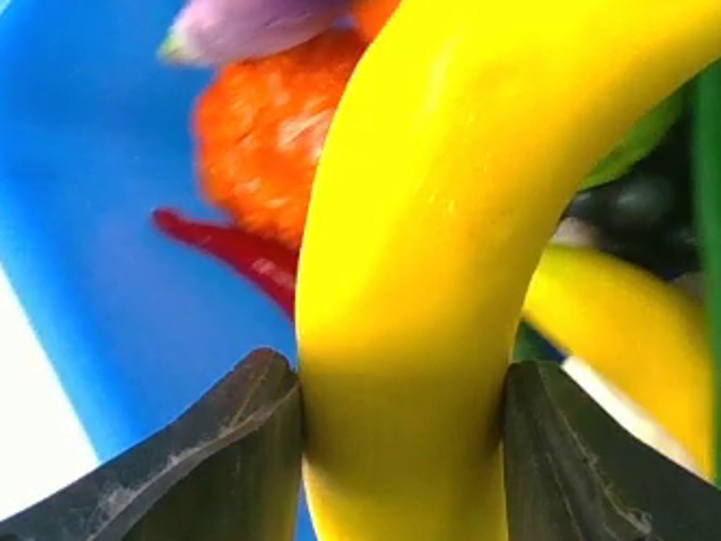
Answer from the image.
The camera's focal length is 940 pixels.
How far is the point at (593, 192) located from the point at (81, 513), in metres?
0.170 metres

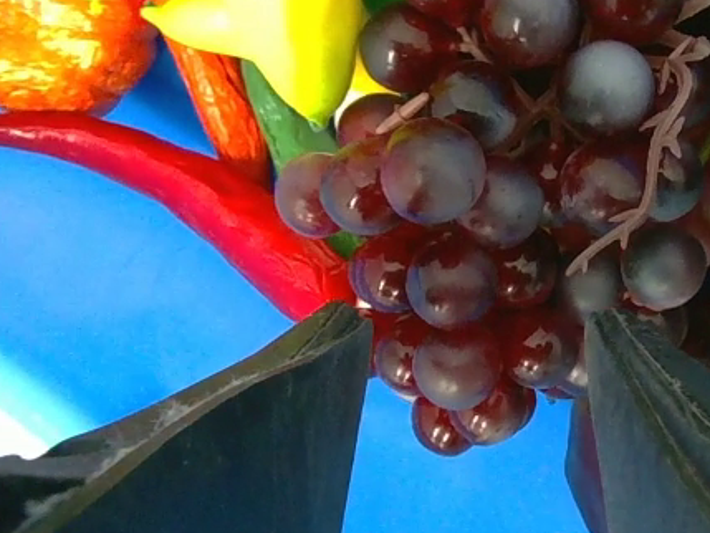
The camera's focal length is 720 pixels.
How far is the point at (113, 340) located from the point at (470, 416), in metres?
0.114 metres

